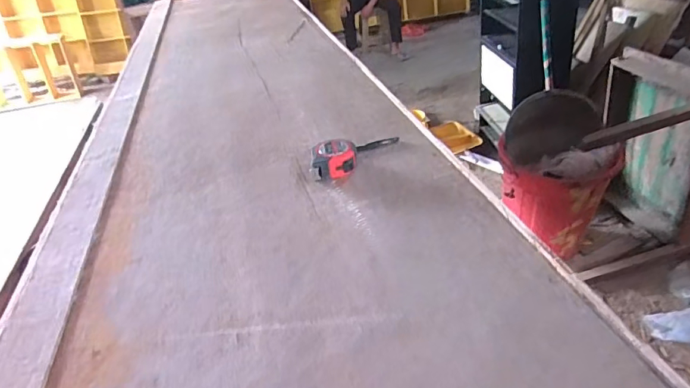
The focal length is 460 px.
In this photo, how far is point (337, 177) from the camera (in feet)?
2.123

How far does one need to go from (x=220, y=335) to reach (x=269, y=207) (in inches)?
8.09

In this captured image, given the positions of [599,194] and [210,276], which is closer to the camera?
[210,276]

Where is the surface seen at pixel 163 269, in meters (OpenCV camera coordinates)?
(-0.209, 0.087, 0.530)

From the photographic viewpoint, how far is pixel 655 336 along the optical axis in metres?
1.876

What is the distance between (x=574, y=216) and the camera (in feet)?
6.592

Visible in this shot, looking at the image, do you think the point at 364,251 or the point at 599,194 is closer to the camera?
the point at 364,251

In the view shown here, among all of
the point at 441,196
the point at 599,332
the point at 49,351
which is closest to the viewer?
the point at 599,332

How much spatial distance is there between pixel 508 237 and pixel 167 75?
3.108ft

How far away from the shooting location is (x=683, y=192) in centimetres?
225.4

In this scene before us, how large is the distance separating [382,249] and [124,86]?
0.882 meters

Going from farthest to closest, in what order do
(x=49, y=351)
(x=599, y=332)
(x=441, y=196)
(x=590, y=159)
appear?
(x=590, y=159) → (x=441, y=196) → (x=49, y=351) → (x=599, y=332)

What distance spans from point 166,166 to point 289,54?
59.1 centimetres

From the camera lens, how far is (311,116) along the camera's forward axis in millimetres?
853

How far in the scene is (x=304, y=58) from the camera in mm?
1167

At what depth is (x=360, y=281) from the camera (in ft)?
1.569

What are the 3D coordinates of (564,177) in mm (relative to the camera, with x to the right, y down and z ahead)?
(956, -71, 2000)

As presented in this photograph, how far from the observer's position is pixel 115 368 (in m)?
0.423

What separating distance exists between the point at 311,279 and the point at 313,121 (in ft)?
1.349

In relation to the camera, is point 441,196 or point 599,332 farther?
point 441,196

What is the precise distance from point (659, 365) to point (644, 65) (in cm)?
231.4

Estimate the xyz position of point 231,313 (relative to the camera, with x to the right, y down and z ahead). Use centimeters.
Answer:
(-11.4, 12.0, 46.1)

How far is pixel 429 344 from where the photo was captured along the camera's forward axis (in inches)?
15.92
